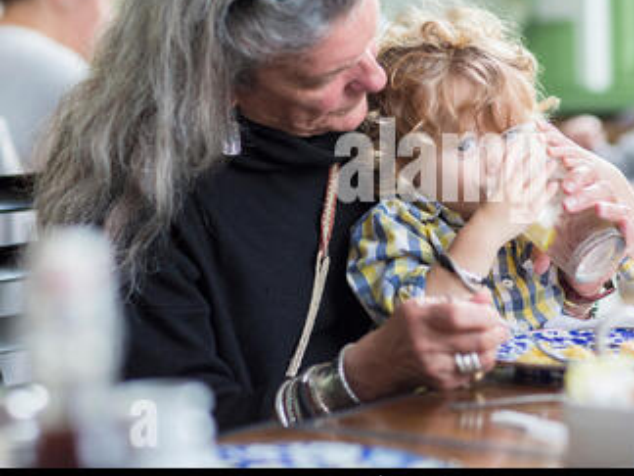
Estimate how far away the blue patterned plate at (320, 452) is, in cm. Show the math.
Opposite edges: (220, 459), (443, 461)
Actual size: about 16.8 cm
Apparent size = sqrt((443 - 220)^2 + (461 - 459)^2) = 223 px
Focal length: about 1310 px
Distance = focal length * actual size / apparent size = 1310 * 16.8 / 223 = 98.7 cm
